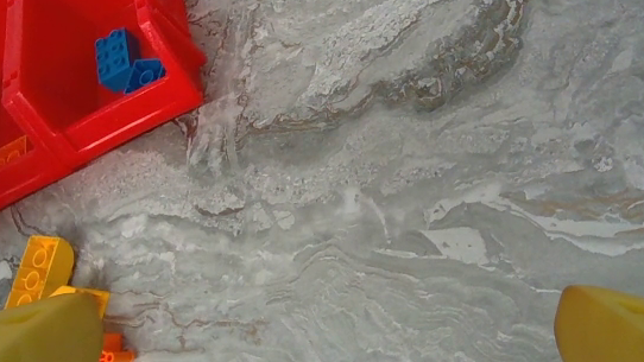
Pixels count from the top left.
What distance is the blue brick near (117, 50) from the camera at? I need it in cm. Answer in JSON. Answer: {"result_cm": 39.2}
